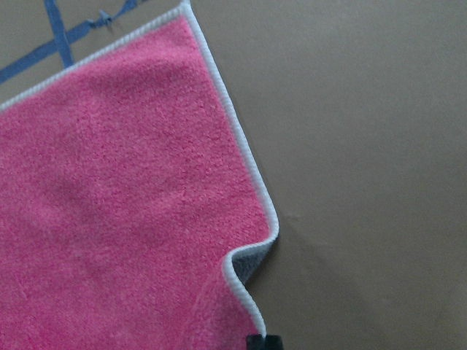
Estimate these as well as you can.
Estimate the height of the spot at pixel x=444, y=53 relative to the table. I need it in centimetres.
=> ~0.0 cm
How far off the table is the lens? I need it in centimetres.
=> ~19.4 cm
